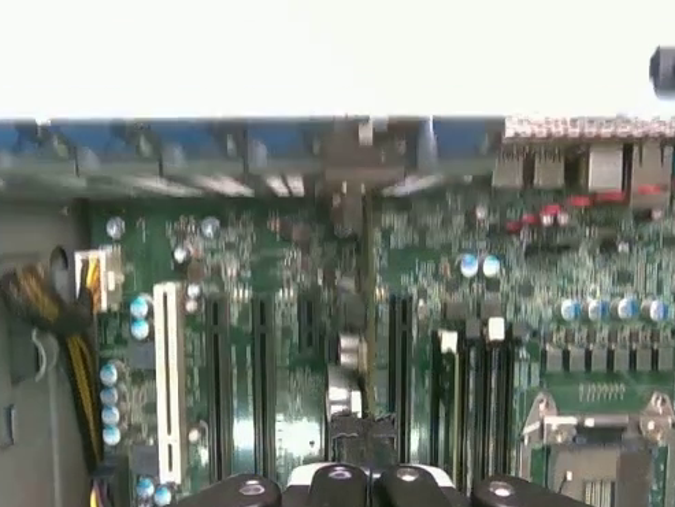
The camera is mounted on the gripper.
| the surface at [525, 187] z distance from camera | 229 mm |
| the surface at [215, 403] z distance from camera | 240 mm |
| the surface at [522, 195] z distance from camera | 242 mm |
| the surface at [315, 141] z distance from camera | 130 mm |
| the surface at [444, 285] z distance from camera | 243 mm |
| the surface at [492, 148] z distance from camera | 133 mm |
